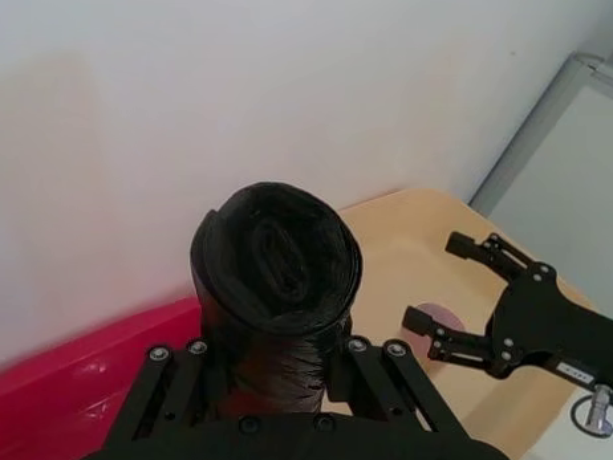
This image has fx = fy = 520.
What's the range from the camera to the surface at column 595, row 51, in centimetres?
Approximately 82.3 cm.
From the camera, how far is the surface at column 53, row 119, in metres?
0.224 m or so.
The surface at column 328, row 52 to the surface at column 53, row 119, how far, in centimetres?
Close to 18.6 cm.
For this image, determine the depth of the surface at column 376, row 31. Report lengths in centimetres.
About 36.6 cm from the camera.
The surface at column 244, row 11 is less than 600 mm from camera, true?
yes
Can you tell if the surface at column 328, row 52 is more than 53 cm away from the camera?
no
